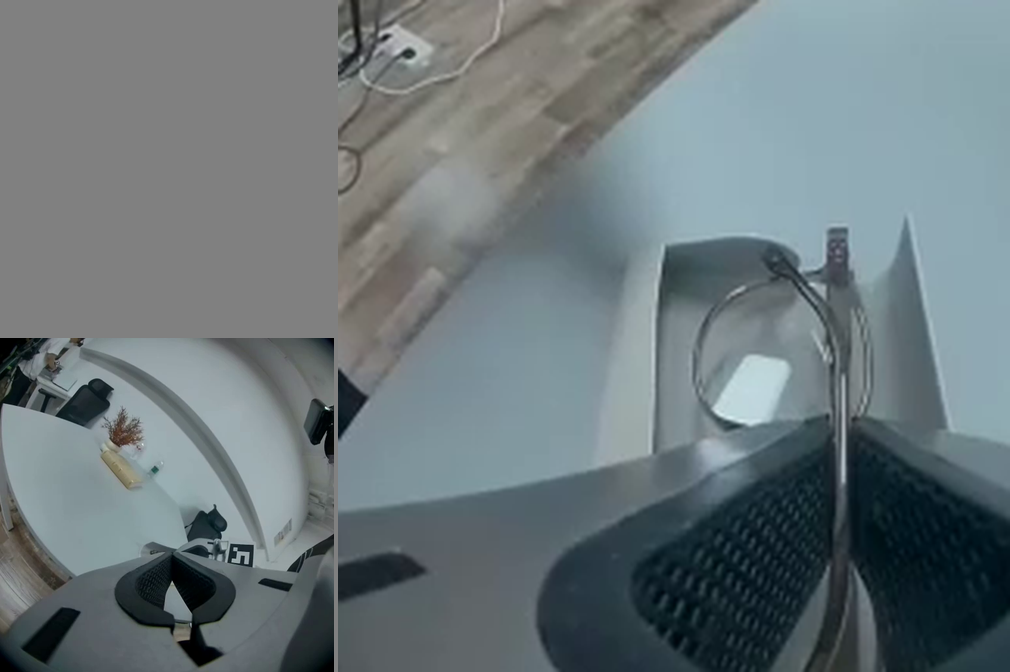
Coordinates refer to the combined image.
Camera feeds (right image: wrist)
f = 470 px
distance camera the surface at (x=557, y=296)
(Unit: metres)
0.180 m
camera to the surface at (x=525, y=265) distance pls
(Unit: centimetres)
18.4 cm
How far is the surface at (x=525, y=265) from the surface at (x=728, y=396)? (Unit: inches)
3.5 in
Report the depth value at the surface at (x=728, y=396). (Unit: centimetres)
16.5 cm
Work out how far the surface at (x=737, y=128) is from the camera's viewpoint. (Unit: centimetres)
21.3 cm
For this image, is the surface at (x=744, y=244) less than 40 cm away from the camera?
yep
